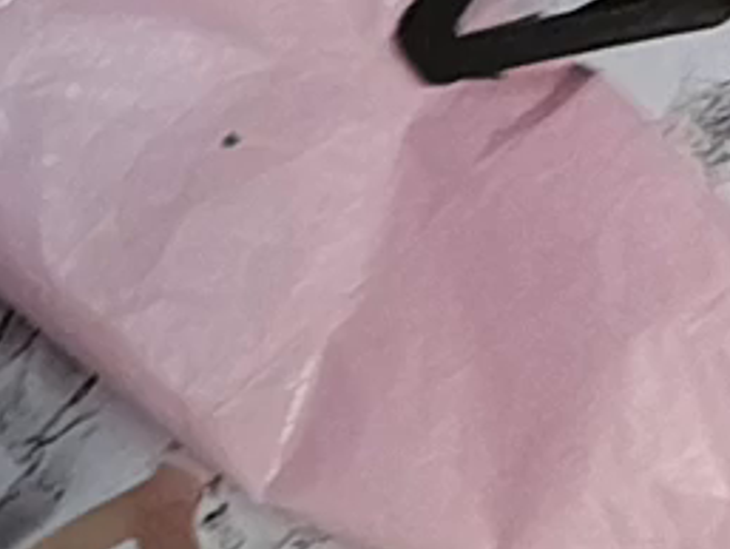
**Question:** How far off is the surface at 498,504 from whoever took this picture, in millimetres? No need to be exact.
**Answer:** 221 millimeters.

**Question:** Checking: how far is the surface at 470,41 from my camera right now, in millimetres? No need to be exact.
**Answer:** 234 millimeters.

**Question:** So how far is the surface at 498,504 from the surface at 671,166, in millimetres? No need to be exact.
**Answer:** 90 millimeters.

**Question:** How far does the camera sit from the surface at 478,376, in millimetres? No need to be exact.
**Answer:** 228 millimeters.

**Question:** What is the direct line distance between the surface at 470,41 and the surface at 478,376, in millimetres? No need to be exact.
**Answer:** 82 millimeters.

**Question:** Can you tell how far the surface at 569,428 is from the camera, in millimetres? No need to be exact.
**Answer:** 218 millimeters.

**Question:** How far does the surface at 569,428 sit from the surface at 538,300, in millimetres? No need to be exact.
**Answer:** 31 millimeters.

